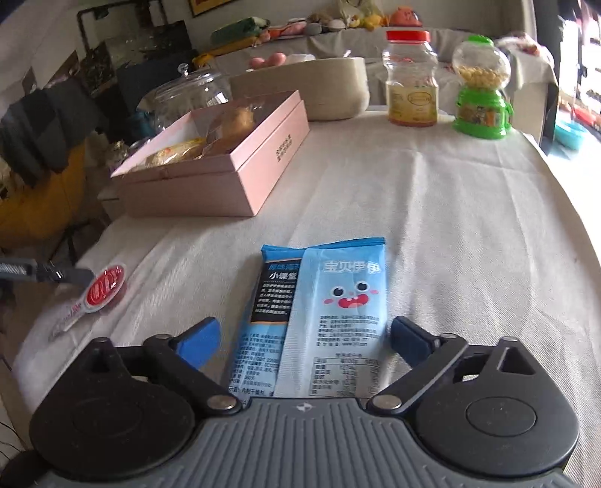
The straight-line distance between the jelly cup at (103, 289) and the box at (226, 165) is 6 inches.
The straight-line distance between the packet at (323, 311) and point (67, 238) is 78 inches.
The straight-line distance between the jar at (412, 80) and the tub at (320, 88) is 5 inches.
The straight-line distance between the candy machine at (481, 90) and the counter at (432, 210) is 9 inches.
